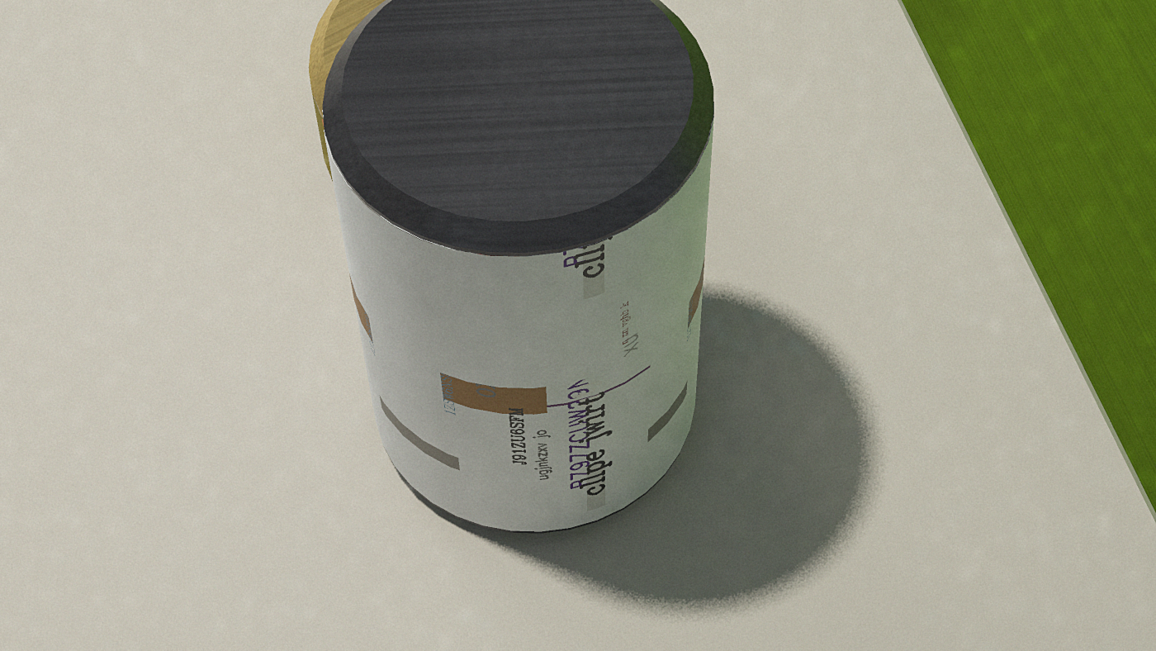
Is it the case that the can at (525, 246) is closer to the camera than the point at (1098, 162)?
yes
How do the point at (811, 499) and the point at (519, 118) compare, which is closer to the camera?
the point at (519, 118)
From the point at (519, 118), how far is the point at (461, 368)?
5.3cm
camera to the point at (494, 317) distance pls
37.0cm
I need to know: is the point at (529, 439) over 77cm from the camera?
no
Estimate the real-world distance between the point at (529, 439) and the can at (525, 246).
6.4cm
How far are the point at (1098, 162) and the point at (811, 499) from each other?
86.7cm
